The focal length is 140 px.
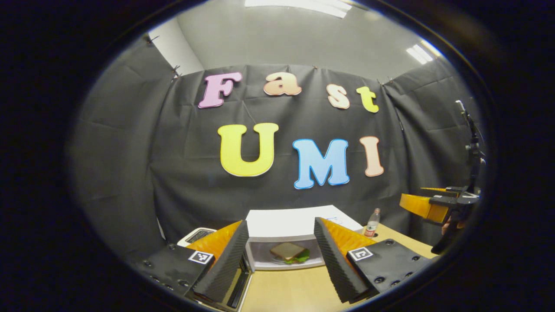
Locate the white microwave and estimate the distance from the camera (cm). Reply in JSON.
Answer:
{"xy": [295, 216], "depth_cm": 54.3}

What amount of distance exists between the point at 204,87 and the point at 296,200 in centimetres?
105.4

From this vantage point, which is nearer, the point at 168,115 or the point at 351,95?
the point at 168,115

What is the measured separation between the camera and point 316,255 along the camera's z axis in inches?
18.12

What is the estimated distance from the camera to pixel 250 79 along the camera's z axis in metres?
0.810

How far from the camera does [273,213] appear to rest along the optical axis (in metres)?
0.603

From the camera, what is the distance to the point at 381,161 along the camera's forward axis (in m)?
0.794

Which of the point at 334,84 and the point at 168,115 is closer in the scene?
the point at 168,115

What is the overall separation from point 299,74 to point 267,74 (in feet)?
0.764

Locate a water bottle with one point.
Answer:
(372, 223)

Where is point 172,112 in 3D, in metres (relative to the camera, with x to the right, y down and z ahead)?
(-0.723, -0.367, 0.709)

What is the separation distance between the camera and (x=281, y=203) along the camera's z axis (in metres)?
0.725

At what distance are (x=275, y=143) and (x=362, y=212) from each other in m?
0.781

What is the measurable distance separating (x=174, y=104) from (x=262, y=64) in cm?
74.2

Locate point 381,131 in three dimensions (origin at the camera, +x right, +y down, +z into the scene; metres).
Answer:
(0.816, -0.243, 0.832)

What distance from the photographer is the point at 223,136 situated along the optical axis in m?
0.737

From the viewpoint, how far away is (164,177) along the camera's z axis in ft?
2.094

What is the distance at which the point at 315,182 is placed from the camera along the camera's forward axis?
76.1 centimetres

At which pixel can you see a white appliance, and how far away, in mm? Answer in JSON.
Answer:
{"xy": [197, 234], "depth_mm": 460}

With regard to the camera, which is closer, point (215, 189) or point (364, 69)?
point (215, 189)
